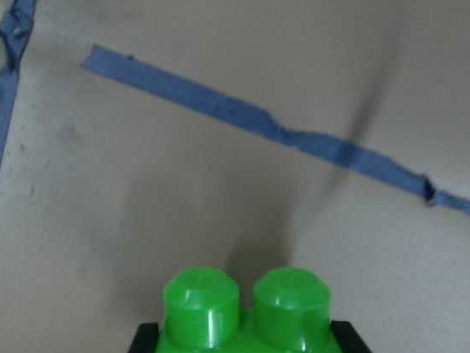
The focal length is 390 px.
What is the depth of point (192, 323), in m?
0.13
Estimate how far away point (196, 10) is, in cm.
14.6
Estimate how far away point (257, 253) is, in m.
0.17
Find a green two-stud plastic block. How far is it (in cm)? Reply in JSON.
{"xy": [274, 351], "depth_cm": 12.8}
